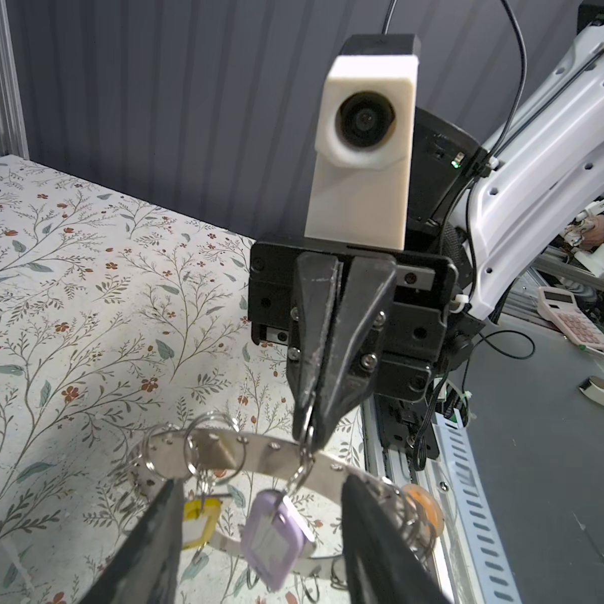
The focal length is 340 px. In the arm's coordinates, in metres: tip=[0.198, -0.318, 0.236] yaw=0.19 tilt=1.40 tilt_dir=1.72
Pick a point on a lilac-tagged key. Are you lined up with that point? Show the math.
Lilac-tagged key: pixel (274, 544)
Going straight down, the gripper lands at: (235, 550)
Error right in the picture ≈ 0.011 m
Error up in the picture ≈ -0.001 m
Picture right, in the arm's axes = (cos(yaw), sin(yaw)) = (cos(0.19), sin(0.19)) = (0.982, 0.189)
Picture up, in the arm's axes = (-sin(yaw), cos(yaw)) = (-0.189, 0.982)
Move = error right × picture right + error up × picture up = 0.011 × (0.982, 0.189) + (-0.001) × (-0.189, 0.982) = (0.011, 0.001) m
Goal = tip + move = (0.198, -0.318) + (0.011, 0.001) = (0.209, -0.317) m
Distance to move = √(0.011² + 0.001²) = 0.011 m
Lined up (within 0.02 m)? 0.011 < 0.02, so yes
